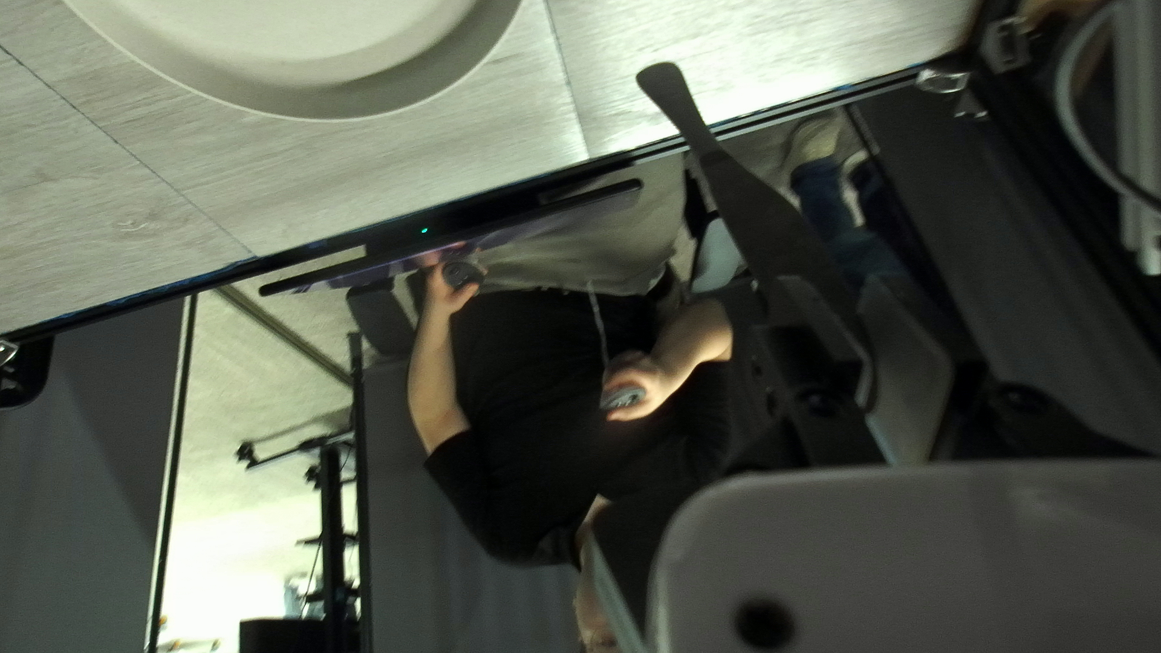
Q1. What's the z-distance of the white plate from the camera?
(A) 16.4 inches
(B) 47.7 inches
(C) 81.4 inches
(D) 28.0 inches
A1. A

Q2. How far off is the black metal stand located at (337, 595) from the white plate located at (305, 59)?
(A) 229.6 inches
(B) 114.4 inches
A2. B

